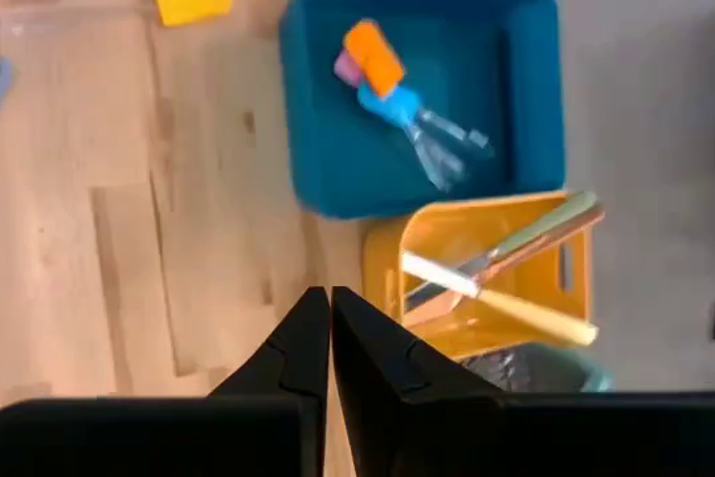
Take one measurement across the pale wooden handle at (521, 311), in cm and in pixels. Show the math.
Physical span: about 10.6 cm
Opposite edges: (478, 296), (594, 337)
Apparent span = sqrt((594 - 478)^2 + (337 - 296)^2) = 123 px
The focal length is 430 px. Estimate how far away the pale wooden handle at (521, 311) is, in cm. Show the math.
Depth = focal length * physical span / apparent span = 430 * 10.6 / 123 = 37.1 cm
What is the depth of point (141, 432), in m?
0.034
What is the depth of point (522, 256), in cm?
38.7
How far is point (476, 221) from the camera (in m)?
0.435
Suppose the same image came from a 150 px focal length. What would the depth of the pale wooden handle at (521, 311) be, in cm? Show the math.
Depth = focal length * physical span / apparent span = 150 * 10.6 / 123 = 12.9 cm
